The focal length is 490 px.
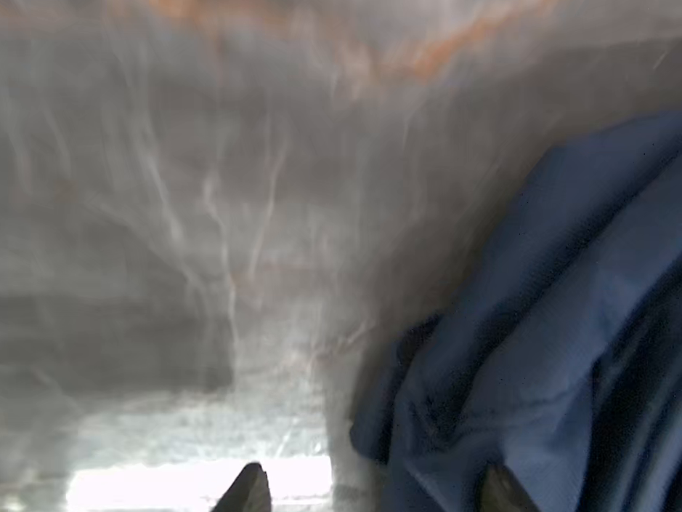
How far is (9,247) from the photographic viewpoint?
82 mm

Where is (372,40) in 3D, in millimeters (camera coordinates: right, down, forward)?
(6, -41, 95)

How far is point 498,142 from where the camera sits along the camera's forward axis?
117mm

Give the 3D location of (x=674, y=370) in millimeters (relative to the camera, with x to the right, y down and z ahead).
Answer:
(81, 26, 116)

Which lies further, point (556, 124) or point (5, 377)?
point (556, 124)

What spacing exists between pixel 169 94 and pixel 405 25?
4.9cm

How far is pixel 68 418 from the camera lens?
9.5 centimetres

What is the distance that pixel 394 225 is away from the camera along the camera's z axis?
11.2 centimetres

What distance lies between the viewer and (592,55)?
121 mm

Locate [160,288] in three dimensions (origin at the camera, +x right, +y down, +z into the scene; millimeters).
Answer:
(-34, 5, 94)

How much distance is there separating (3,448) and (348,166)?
0.080 m

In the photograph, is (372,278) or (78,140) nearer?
(78,140)

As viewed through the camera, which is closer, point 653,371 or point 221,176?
point 221,176

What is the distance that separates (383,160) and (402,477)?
69mm

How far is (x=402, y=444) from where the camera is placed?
0.379 ft

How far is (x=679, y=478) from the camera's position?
122mm

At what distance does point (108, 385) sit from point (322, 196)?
0.174ft

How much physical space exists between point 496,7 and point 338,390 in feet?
0.299

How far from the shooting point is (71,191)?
3.25 inches

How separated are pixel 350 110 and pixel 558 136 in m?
0.062

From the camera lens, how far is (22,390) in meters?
0.090
